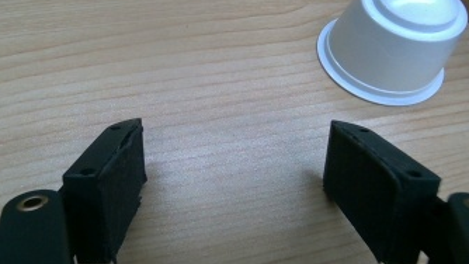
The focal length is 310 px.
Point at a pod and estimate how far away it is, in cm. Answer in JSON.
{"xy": [393, 40], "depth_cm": 10.9}
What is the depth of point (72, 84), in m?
0.129
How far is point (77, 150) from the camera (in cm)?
11.4
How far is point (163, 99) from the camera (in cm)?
12.6
